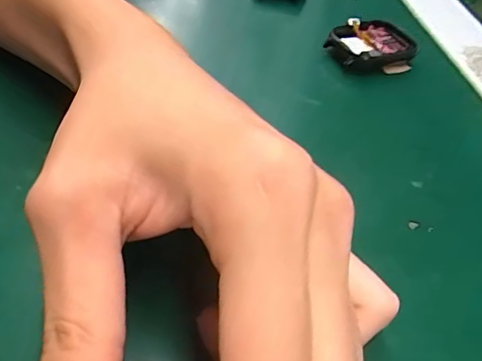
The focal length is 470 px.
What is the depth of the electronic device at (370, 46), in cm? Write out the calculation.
Edge pixels: (323, 44), (416, 52)
Actual size ≈ 5.3 cm
Apparent size = sqrt((416 - 323)^2 + (52 - 44)^2) = 93 px
Depth = focal length * actual size / apparent size = 470 * 5.3 / 93 = 26.8 cm
